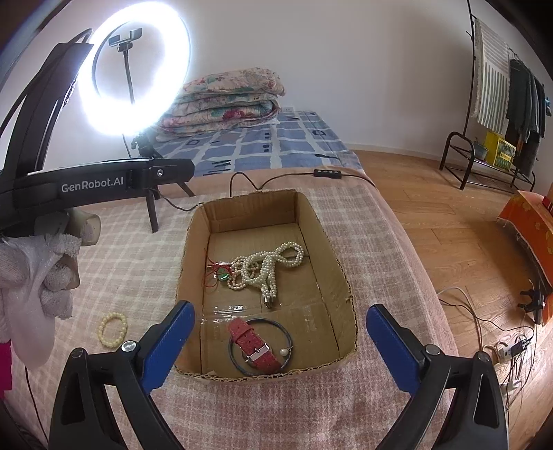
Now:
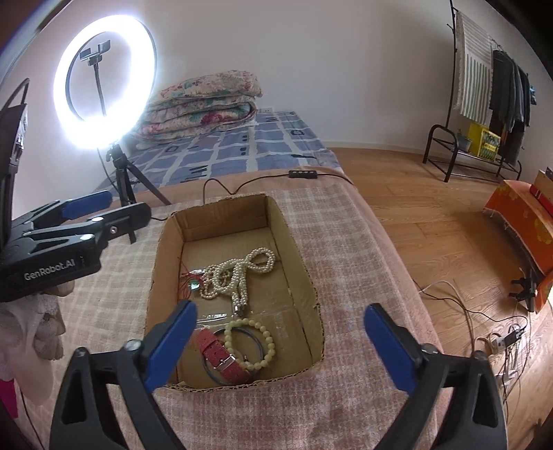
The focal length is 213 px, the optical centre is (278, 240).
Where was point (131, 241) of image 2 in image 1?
[153, 230]
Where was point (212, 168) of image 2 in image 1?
[236, 163]
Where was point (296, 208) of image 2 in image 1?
[321, 206]
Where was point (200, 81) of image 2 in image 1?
[223, 76]
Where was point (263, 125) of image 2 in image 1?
[285, 124]
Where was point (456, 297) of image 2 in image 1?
[467, 304]
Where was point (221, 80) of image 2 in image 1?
[245, 77]
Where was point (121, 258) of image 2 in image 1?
[142, 246]
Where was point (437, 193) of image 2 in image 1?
[452, 200]
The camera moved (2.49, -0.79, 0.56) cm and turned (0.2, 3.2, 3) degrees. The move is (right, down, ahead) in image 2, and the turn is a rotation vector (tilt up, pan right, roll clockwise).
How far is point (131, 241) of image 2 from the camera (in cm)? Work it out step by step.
In image 1: (153, 230)
Lens distortion: too large to triangulate
Estimated depth ~ 36.2 cm
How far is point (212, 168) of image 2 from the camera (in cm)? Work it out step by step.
In image 1: (236, 163)
Lens distortion: too large to triangulate
Estimated depth ~ 61.5 cm
